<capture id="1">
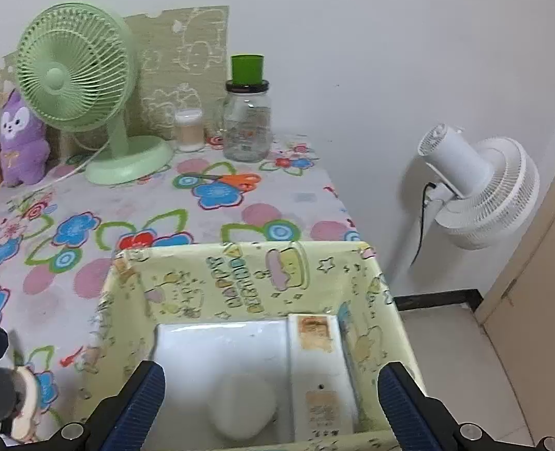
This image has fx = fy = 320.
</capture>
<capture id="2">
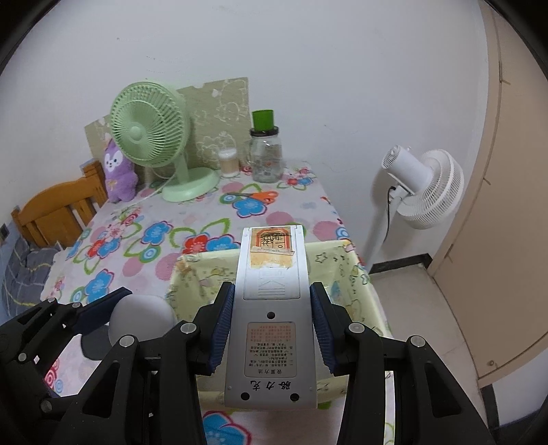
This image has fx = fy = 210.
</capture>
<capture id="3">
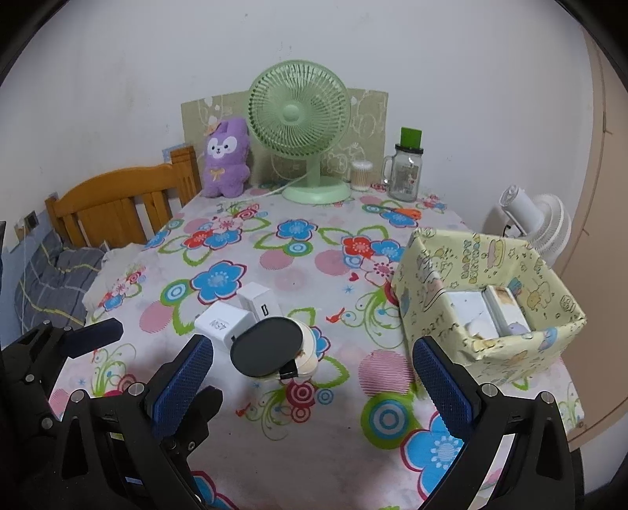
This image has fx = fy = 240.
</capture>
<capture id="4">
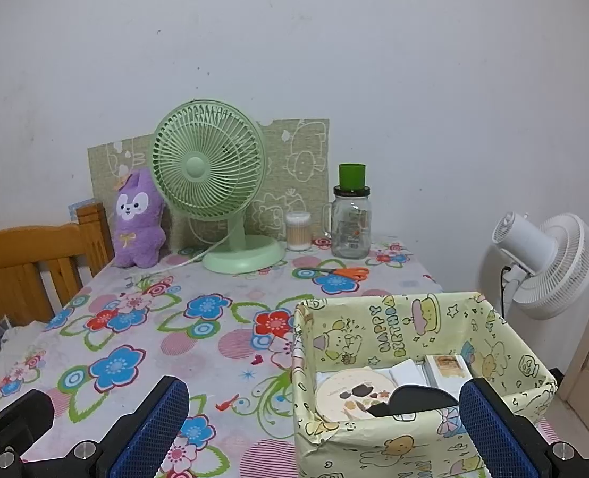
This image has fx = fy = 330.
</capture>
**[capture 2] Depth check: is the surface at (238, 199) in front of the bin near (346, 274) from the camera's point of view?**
No

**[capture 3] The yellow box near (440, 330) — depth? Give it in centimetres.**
16.2 cm

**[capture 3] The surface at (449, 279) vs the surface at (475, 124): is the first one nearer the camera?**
Yes

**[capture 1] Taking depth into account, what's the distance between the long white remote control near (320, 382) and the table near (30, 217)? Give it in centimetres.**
51.9 cm

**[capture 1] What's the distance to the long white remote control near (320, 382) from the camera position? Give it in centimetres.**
21.8 cm

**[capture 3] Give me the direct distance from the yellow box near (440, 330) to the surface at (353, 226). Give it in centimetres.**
32.0 cm

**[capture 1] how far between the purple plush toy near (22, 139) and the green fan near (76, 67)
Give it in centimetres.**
27.4 cm

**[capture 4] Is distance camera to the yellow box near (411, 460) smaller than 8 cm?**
No

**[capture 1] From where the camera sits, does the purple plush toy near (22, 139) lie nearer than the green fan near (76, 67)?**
No

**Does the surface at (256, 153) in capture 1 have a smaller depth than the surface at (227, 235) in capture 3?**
No

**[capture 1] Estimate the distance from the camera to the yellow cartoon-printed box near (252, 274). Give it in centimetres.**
24.3 cm

